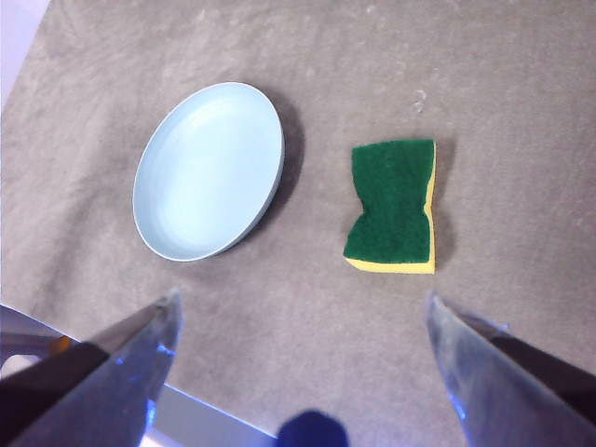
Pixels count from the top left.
the plate at (209, 169) depth from viewpoint:
47 centimeters.
straight-line distance the sponge at (393, 206) to the plate at (209, 169):
23 centimeters.
the sponge at (393, 206) compared to pixel (86, 382), nearer:
Pixel (86, 382).
